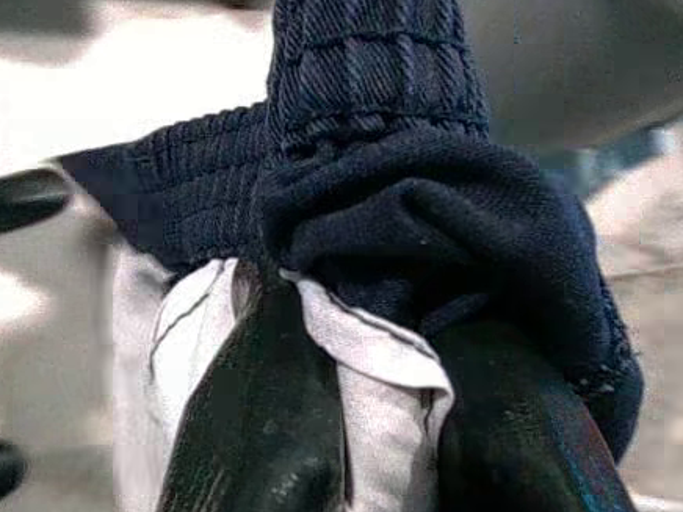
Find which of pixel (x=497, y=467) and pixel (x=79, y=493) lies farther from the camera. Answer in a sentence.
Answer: Out of pixel (x=497, y=467) and pixel (x=79, y=493), the one further from the camera is pixel (x=79, y=493).
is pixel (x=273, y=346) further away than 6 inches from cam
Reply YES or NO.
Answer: NO
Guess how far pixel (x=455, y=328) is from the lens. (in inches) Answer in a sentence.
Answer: Relative to the camera, pixel (x=455, y=328) sits at a depth of 2.7 inches.
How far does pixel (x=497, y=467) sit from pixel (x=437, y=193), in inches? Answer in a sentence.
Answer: The Euclidean distance from pixel (x=437, y=193) to pixel (x=497, y=467) measures 1.1 inches.
